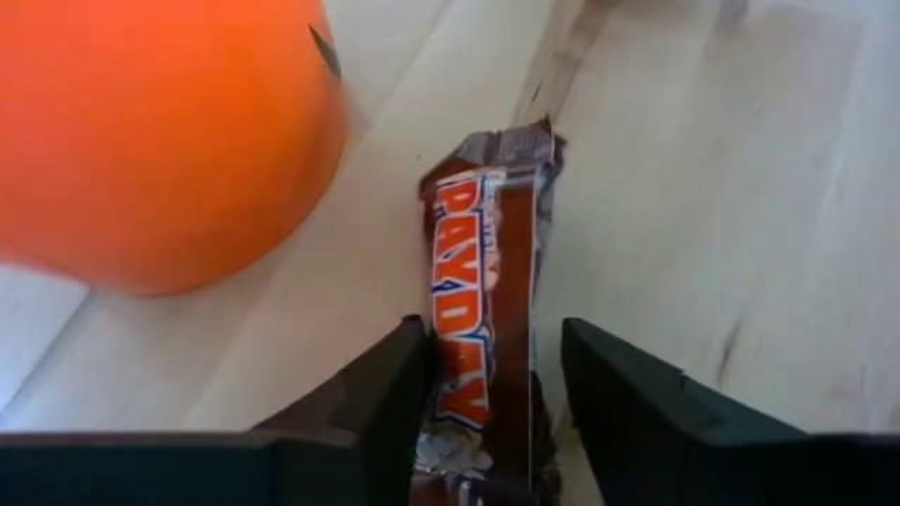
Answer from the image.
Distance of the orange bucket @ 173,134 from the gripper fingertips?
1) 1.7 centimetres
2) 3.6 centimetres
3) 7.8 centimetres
3) 7.8 centimetres

